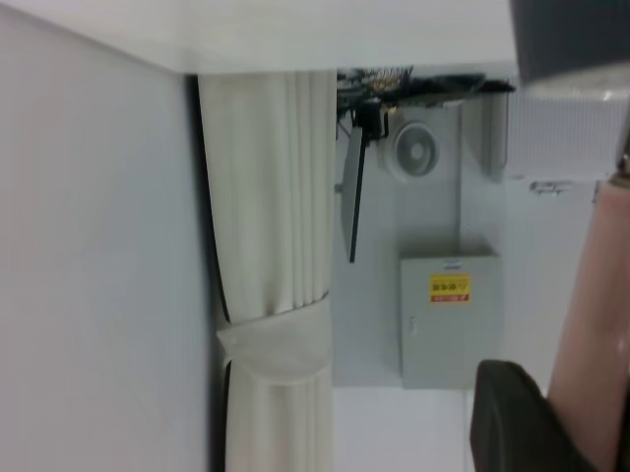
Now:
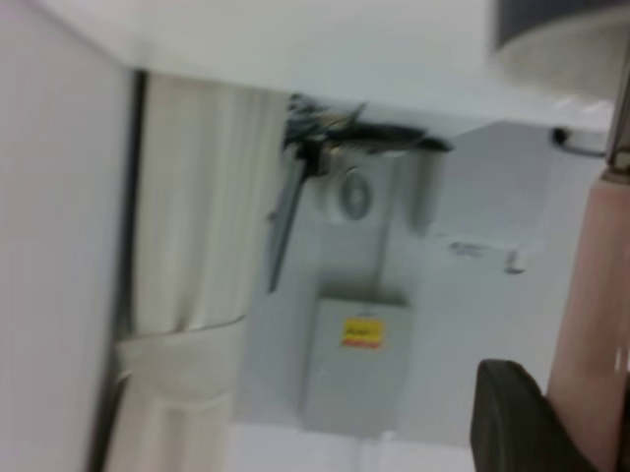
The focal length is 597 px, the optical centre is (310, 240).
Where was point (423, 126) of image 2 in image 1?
[480, 71]
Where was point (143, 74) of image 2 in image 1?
[193, 76]
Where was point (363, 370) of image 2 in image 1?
[456, 323]
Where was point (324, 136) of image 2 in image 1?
[378, 99]
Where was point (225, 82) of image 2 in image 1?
[272, 71]
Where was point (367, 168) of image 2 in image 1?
[426, 121]
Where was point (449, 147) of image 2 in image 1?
[511, 87]
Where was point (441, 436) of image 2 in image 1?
[547, 378]
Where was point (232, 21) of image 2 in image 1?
[267, 19]
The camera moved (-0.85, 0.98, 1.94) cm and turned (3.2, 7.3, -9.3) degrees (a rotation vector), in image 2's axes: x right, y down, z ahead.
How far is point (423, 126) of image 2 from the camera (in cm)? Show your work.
Match in image 1: (480, 71)
Lens distortion: small
With the camera's turn undone = (480, 71) rotated by (-3.2, -7.3, 9.3) degrees = (420, 133)
Disparity in y = 133 - 126 = 7 px, too small to triangulate
Depth by eye ≈ 136.2 cm
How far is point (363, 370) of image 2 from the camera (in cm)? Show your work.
Match in image 1: (456, 323)
Lens distortion: small
With the camera's turn undone = (456, 323) rotated by (-3.2, -7.3, 9.3) degrees = (361, 371)
Disparity in x = 361 - 363 = -2 px, too small to triangulate
Depth by eye ≈ 224.7 cm
